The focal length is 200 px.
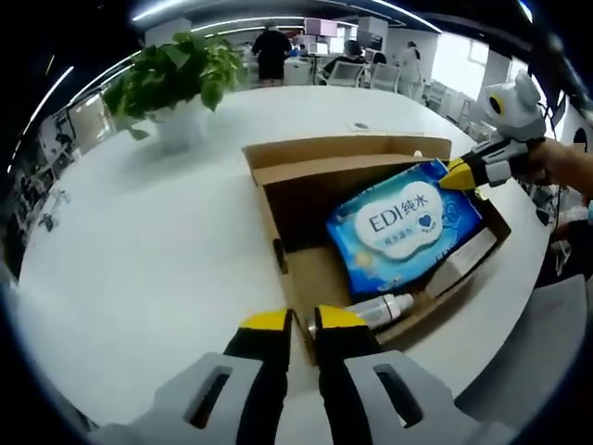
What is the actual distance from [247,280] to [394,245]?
16.3 centimetres

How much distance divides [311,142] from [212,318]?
0.305 meters

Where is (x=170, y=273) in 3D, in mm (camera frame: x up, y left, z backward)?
(-69, 174, -205)

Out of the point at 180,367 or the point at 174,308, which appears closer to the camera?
the point at 180,367

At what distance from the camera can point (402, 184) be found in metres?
0.205

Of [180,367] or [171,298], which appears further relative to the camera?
[171,298]

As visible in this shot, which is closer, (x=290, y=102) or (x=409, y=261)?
(x=409, y=261)

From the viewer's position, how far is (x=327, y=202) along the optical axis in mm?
218

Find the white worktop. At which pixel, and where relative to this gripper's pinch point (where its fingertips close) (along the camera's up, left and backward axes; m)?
(140, 241), offset (0.018, 0.259, -0.107)

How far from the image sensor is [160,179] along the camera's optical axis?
329 mm

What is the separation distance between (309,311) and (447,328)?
0.178m

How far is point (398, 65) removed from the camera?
234.3 centimetres

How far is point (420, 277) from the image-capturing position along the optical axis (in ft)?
0.557

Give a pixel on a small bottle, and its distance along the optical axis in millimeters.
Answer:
[375, 311], 160 millimeters

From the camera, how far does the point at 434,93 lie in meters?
3.030

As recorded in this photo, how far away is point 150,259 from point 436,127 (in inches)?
38.70

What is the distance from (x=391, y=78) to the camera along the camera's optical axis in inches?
90.33

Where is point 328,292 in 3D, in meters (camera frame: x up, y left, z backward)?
(-0.077, -0.026, -0.201)

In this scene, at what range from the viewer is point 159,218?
26.3 cm
